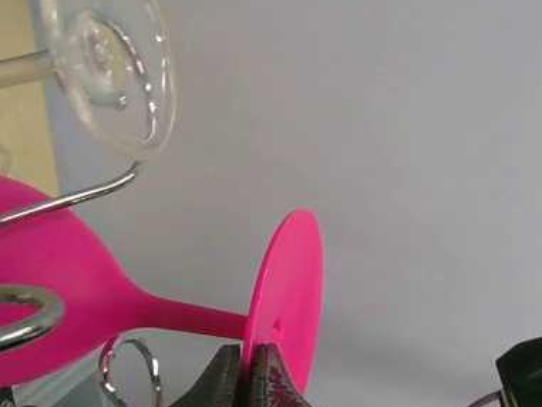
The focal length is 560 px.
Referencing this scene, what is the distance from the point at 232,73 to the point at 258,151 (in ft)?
0.298

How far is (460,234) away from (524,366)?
1.167 ft

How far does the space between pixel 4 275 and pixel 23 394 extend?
1.724ft

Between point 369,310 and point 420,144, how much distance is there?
0.211 m

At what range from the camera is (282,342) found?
0.164m

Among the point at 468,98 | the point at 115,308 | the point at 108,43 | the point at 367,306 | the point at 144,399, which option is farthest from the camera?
the point at 144,399

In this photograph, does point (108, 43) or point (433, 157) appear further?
point (433, 157)

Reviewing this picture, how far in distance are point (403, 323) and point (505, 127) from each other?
0.258m

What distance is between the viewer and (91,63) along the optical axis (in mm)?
172

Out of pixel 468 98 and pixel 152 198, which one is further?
pixel 152 198

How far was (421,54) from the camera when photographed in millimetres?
596

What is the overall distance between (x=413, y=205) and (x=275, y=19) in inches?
10.06

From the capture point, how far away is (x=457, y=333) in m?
0.666

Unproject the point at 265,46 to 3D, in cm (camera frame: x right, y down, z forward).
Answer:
(-0.6, -17.0, 62.5)

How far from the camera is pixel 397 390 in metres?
0.699

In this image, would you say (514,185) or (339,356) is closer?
(514,185)

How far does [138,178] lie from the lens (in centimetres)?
69.2

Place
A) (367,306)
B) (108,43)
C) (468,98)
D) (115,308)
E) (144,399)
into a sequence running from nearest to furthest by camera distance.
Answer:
(115,308) < (108,43) < (468,98) < (367,306) < (144,399)

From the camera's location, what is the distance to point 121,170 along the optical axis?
687 millimetres

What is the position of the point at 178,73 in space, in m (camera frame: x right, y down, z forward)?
(-0.105, -0.147, 0.652)

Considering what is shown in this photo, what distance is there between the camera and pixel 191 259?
27.70 inches

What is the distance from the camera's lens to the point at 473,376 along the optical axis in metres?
0.678

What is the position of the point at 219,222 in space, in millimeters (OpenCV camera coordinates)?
(-62, 25, 683)
